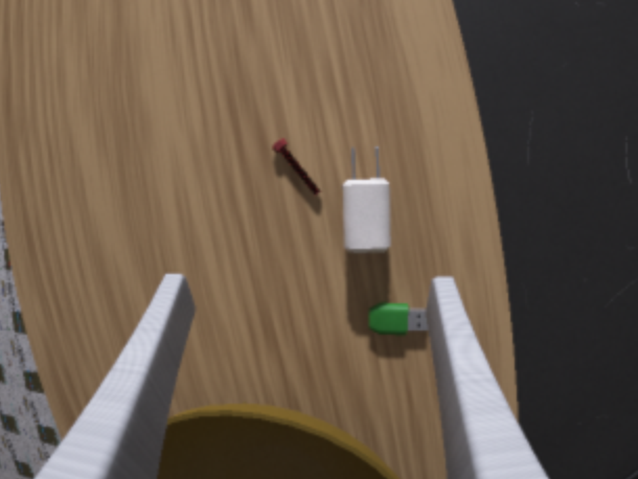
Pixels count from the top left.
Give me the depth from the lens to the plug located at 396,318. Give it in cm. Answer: 24.3 cm
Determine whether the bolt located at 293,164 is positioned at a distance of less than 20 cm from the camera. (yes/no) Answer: No
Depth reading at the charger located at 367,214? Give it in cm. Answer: 22.2 cm
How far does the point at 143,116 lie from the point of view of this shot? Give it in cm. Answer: 26.1 cm
